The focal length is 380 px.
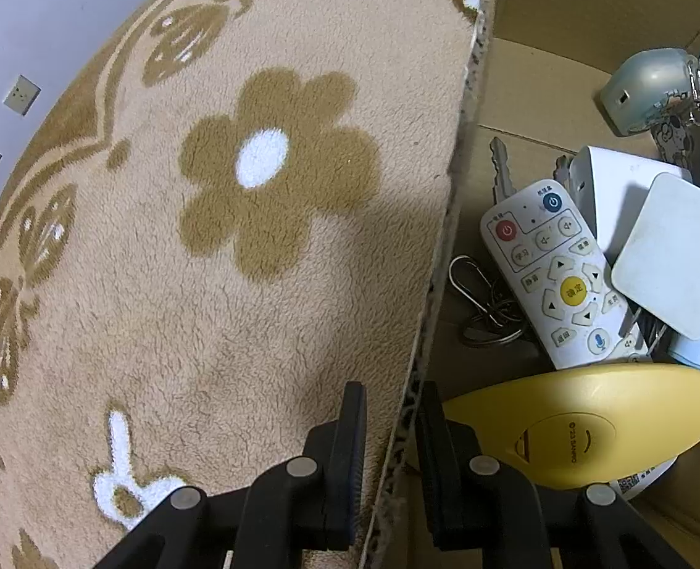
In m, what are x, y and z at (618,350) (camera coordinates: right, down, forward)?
(0.102, 0.025, 0.118)

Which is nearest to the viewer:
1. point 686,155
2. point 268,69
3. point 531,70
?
point 686,155

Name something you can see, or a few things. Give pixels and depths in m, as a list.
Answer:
- cardboard box (628, 10): 0.111 m
- remote (563, 276): 0.127 m
- patterned carpet (221, 276): 0.181 m

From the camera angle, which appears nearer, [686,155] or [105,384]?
[686,155]

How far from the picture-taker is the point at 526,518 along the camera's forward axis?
57 millimetres

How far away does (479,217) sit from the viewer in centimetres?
16.2

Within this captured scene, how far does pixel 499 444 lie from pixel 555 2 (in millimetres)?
210

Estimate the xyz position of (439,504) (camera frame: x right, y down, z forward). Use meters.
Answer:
(0.018, 0.045, 0.068)

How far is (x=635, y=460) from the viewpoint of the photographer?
108 millimetres

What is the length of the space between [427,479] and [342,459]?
0.066 feet

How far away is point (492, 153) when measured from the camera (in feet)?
0.543

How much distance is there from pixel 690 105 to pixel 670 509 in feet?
0.623

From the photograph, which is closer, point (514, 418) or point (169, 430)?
point (514, 418)

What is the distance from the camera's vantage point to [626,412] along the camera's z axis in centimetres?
11.0

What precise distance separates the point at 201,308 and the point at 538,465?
0.168m

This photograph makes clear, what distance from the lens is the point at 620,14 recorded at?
11.6 centimetres

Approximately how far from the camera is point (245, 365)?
0.562 ft

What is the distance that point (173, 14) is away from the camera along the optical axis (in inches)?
10.00
